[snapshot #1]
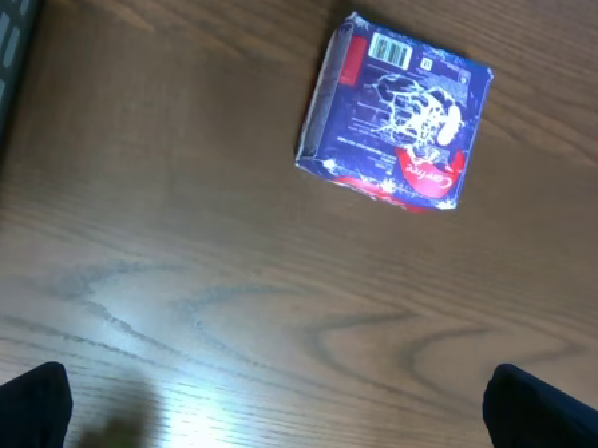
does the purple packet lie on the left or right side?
right
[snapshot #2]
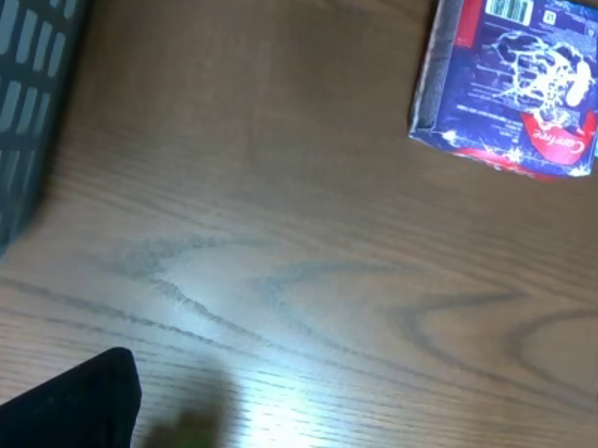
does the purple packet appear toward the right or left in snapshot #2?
right
